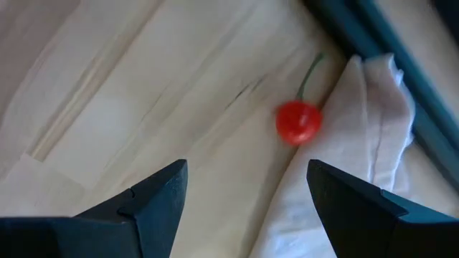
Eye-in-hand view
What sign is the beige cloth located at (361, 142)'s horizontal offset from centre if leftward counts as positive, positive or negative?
Negative

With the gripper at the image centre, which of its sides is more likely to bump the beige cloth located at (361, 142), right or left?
Right

